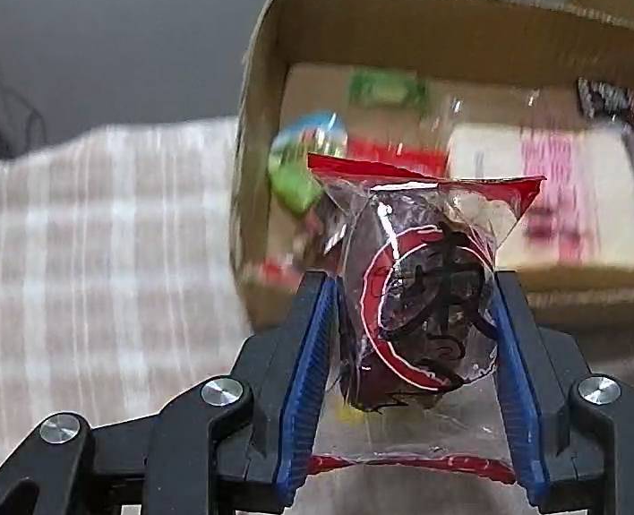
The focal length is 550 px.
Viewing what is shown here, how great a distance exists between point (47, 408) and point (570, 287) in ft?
0.812

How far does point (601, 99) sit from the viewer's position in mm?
300

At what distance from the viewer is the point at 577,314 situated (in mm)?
221

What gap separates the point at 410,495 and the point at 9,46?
760mm

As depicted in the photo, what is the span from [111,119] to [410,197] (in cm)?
84.8

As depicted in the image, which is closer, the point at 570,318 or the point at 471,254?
the point at 471,254

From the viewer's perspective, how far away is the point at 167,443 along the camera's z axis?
0.076 meters

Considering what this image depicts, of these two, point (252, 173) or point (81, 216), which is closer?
point (252, 173)

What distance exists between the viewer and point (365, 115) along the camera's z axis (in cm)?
29.6

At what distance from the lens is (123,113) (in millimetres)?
847

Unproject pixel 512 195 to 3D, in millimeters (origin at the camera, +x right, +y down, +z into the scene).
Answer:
(45, -13, 120)

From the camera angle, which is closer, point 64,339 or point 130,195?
point 64,339

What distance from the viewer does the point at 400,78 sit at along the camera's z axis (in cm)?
30.2

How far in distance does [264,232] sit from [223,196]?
0.037 m

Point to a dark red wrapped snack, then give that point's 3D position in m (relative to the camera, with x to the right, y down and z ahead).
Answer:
[422,312], at (0.020, 0.011, 0.106)

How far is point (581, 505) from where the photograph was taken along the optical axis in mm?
72

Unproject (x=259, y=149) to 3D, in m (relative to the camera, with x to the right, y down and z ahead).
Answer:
(-0.027, -0.049, 0.249)

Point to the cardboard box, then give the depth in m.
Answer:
(493,16), 0.274 m

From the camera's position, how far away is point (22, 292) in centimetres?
24.6
